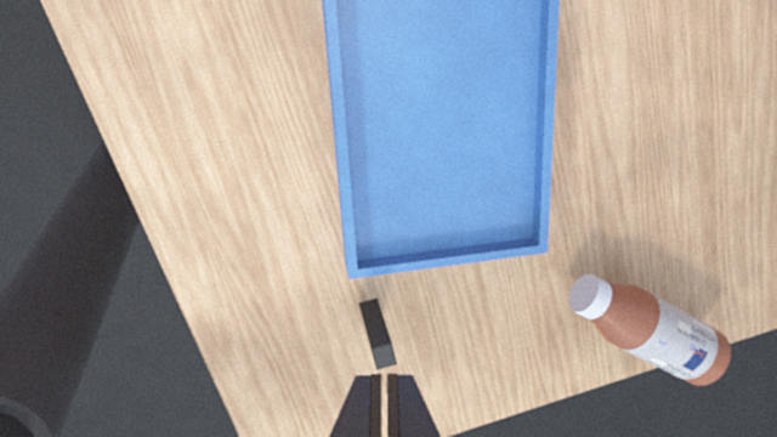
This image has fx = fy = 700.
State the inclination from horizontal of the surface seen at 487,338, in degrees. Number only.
0

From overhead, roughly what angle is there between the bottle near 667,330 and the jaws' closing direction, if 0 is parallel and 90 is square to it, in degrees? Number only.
32

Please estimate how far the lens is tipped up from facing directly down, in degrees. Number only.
26

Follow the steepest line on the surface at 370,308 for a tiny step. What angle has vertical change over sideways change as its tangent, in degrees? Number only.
90

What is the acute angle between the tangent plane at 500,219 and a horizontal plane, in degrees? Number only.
0

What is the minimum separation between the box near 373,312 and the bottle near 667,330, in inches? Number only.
5.4

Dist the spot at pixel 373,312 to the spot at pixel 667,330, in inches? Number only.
8.5

